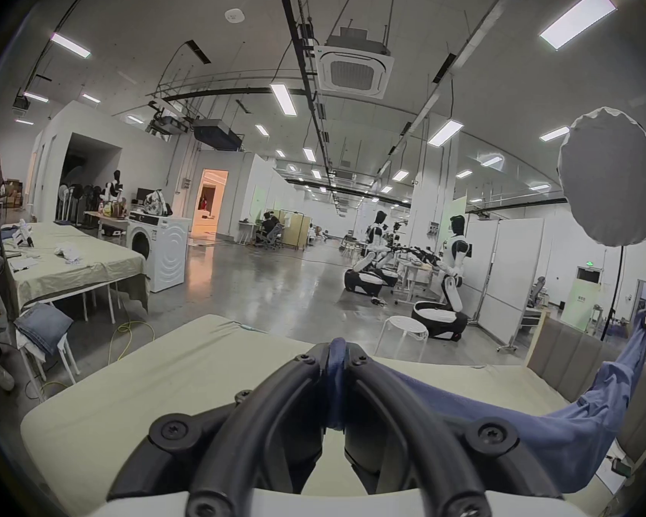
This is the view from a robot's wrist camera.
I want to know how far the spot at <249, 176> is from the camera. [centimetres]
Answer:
672.3cm
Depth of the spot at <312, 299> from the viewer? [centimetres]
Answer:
326.1cm
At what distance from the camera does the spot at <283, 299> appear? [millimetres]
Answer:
3037mm
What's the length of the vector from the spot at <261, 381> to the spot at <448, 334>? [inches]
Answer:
95.0in
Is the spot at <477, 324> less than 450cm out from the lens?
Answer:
yes
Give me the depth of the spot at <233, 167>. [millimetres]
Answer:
6688mm
